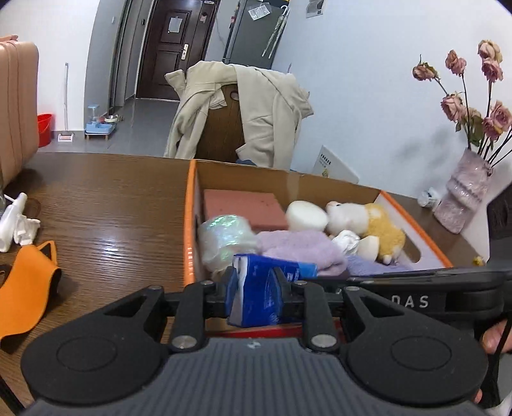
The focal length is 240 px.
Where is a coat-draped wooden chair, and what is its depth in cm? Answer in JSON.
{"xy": [220, 134], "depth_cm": 90.6}
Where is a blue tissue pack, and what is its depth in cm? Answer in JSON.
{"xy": [256, 294], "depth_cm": 14.4}
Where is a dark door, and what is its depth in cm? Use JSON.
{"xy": [166, 48], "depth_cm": 329.5}
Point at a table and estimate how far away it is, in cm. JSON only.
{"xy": [105, 224], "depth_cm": 25.1}
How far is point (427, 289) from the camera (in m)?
0.087
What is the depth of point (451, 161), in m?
0.608
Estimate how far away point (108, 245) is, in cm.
22.8
